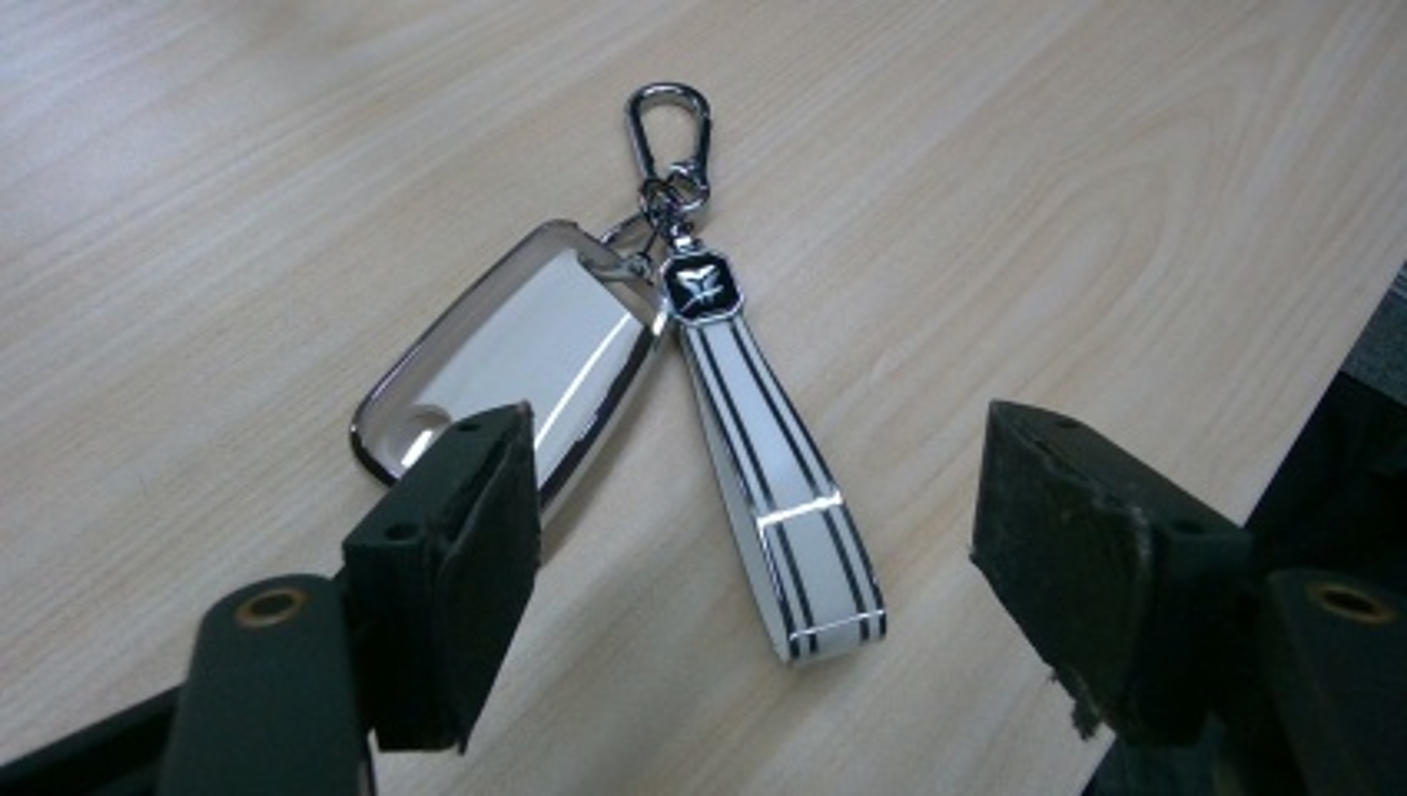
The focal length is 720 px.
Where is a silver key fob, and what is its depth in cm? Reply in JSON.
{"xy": [549, 333], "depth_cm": 14.1}
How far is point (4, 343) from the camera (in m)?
0.147
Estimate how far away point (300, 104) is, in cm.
18.0
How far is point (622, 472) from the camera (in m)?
0.144
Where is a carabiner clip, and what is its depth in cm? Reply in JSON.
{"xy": [685, 177], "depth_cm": 17.4}
